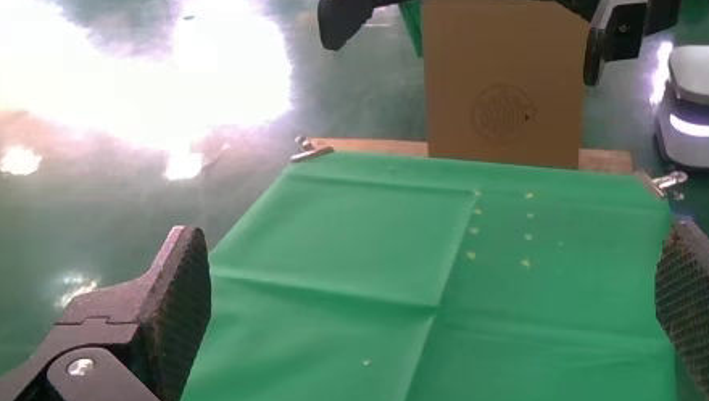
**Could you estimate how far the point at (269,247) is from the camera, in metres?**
0.923 metres

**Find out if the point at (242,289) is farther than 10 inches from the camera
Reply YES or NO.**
YES

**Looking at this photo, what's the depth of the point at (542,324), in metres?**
0.798 metres

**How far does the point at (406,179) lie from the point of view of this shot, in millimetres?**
1063 millimetres

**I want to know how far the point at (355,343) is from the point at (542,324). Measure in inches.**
8.5 inches

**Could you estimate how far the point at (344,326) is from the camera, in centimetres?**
80.1 centimetres

